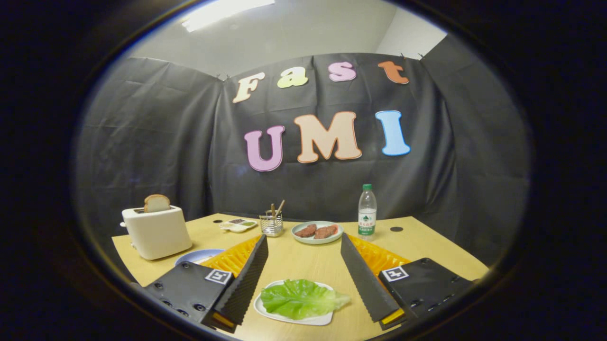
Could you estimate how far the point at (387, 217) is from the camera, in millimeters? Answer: around 771 millimeters
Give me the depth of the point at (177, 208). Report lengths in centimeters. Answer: around 38.6 centimeters
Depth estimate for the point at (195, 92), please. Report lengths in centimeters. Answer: around 88.1 centimeters
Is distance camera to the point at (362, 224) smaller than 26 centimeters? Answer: no
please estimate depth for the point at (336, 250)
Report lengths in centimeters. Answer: around 46.0 centimeters
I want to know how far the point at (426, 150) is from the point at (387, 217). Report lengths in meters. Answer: around 0.502 meters
